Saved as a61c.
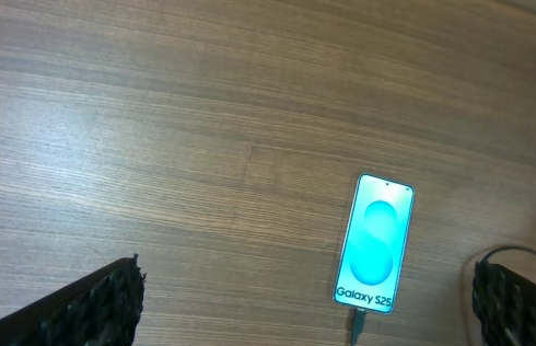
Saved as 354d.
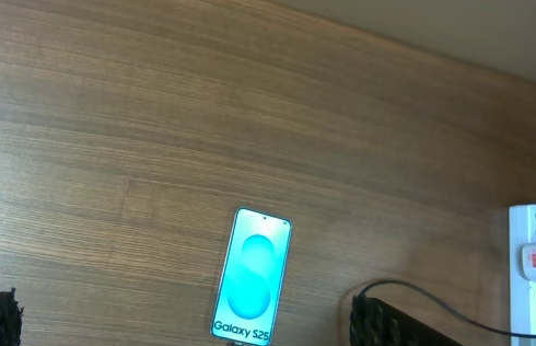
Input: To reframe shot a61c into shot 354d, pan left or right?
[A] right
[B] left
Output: A
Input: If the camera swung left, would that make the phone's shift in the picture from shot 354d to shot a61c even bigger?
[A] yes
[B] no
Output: A
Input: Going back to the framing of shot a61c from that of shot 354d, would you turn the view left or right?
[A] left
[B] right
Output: A
